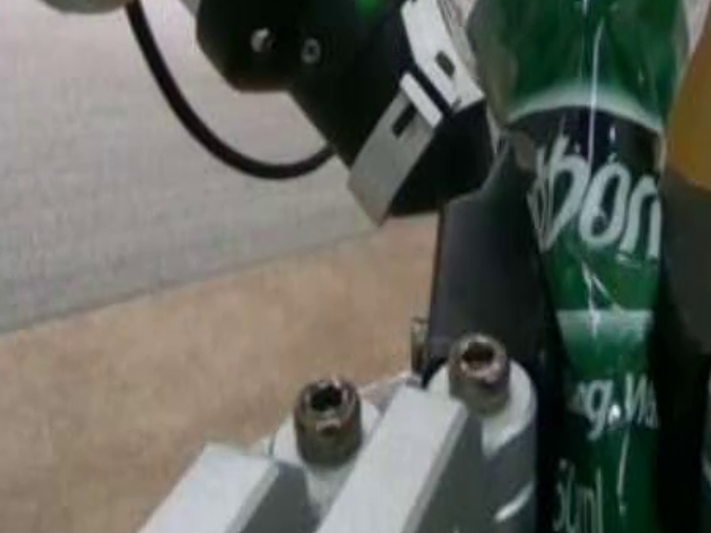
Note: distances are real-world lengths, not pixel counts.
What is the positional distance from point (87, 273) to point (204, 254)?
16.7 centimetres

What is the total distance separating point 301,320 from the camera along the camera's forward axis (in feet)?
3.770

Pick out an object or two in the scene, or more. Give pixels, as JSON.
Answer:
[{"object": "label", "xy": [595, 142]}]

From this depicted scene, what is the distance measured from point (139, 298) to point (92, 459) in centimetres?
30.6

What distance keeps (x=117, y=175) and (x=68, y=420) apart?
2.148 feet

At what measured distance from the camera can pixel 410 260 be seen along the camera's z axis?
1305 millimetres

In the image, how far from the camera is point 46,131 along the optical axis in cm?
171.5

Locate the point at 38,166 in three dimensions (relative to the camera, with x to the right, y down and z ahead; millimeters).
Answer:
(-576, -145, 1563)

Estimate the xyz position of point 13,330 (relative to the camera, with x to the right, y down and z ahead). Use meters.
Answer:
(-0.439, 0.059, 1.124)

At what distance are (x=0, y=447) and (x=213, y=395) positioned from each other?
0.726 ft

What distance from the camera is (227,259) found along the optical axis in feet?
4.273

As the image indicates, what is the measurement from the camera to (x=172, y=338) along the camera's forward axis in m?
1.107

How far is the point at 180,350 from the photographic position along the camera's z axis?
42.76 inches

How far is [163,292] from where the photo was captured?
121.0cm

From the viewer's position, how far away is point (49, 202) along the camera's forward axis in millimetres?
1443
